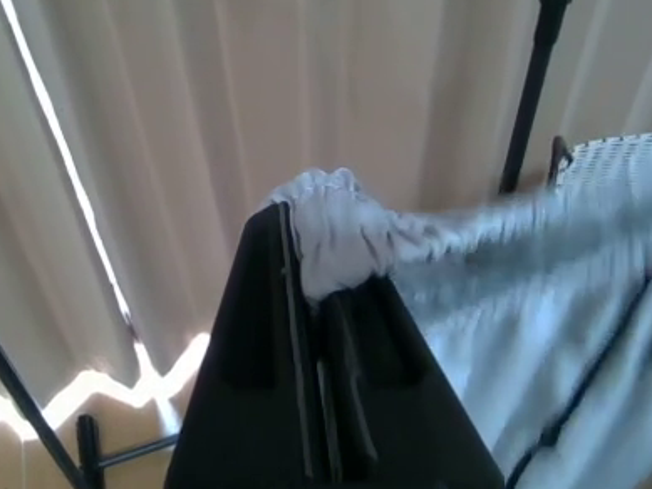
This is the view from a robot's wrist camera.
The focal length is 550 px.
Question: Does the spot at (56, 315) fall at a range of less than 500 mm from the camera?
(a) Yes (b) No
Answer: b

Question: Does the spot at (57, 9) fall at a range of less than 290 mm from the camera?
(a) No (b) Yes
Answer: a

Question: Does the spot at (490, 166) fall at a range of less than 600 mm from the camera?
(a) No (b) Yes
Answer: a

Question: Does the spot at (126, 337) fall at a range of less than 2000 mm from the camera?
(a) Yes (b) No
Answer: a

Question: Does the spot at (389, 181) fall at a range of less than 3000 mm from the camera?
(a) Yes (b) No
Answer: a

Question: Does the spot at (116, 329) fall at a range of less than 2000 mm from the camera?
(a) Yes (b) No
Answer: a

Question: In this picture, how far from the camera is the spot at (518, 151)?
(a) 1259 mm (b) 777 mm
Answer: b

Question: Determine the distance from the spot at (490, 166) to the spot at (389, 181).
(a) 229 mm (b) 360 mm
Answer: a

